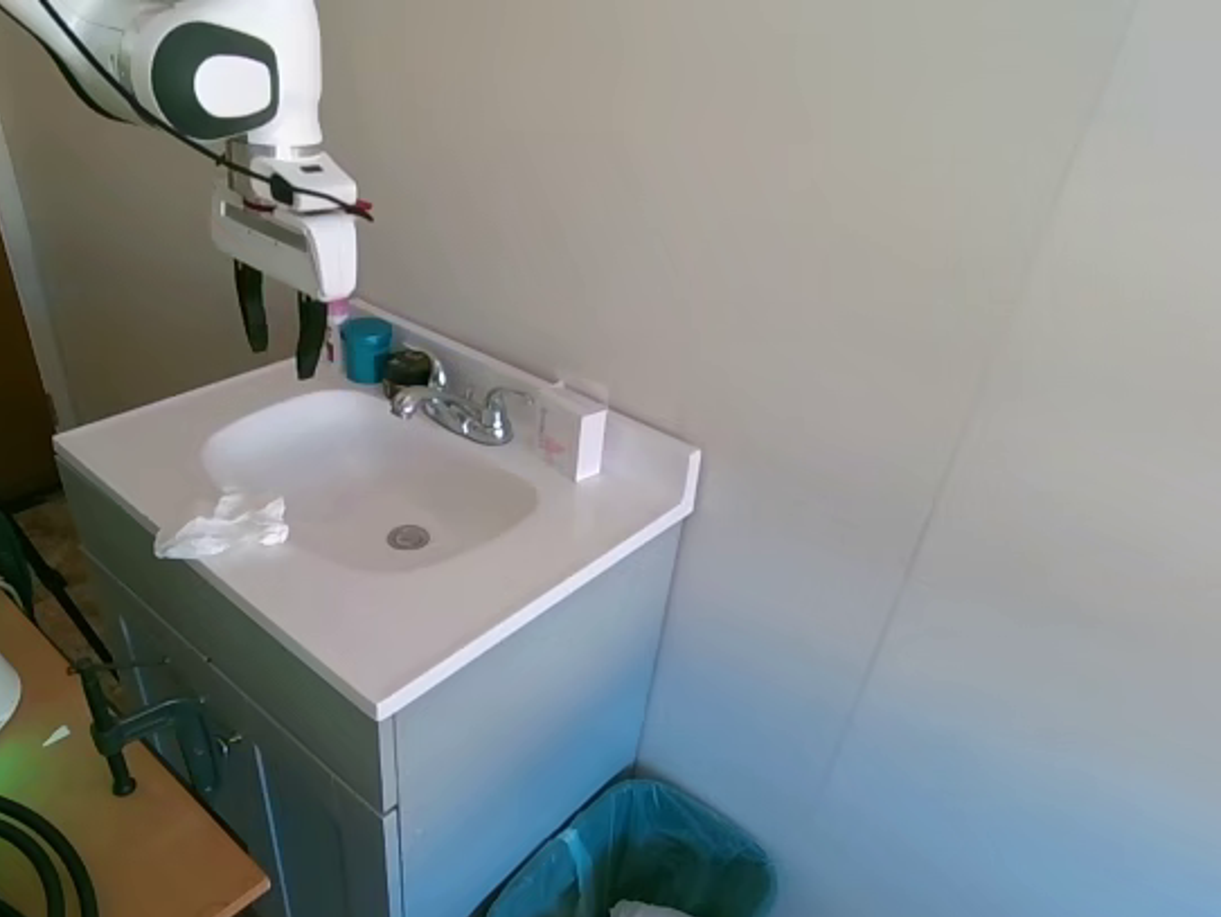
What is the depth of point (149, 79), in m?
0.686
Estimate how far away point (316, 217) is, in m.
0.786
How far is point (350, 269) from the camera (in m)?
0.821
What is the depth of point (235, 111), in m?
0.716
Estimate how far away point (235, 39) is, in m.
0.694
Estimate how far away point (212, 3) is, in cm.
69.8
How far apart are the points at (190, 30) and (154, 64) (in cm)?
3.8
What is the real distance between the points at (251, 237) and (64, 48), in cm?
21.1
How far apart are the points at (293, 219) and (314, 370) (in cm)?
16.1
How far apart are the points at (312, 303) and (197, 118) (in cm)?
19.3
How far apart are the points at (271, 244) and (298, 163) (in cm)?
8.5
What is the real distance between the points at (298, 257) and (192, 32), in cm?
19.9
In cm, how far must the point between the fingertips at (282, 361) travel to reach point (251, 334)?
4.6
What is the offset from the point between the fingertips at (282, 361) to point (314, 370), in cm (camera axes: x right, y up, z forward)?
3.8, -1.4, -2.5
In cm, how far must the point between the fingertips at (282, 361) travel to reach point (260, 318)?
5.3
